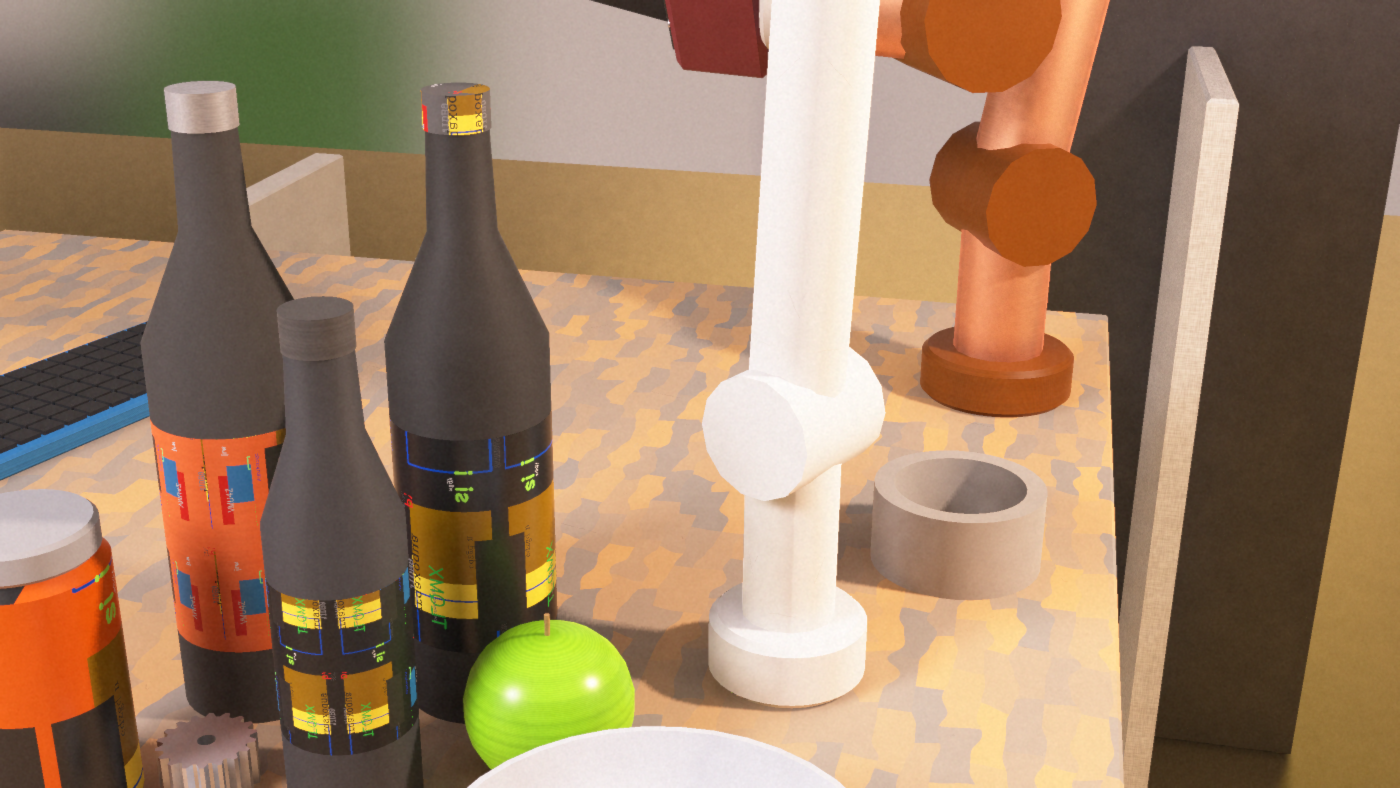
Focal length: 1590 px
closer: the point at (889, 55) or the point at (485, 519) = point at (485, 519)
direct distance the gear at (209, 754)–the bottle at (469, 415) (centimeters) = 19
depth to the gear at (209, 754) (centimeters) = 71
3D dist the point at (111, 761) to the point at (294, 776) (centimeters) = 8
